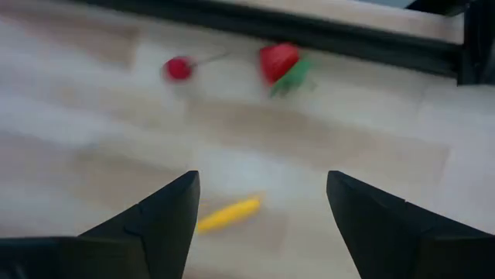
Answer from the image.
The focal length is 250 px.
A box must be placed so both the red berry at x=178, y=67 and the red strawberry at x=279, y=55 are to its right in the image. Which one should it sit just beside, the red berry or the red strawberry at x=279, y=55?
the red berry
Suppose a hand presses on the camera-view left side of the red berry and shoves it sideways; will the red berry go toward the gripper or away from the gripper?
toward the gripper
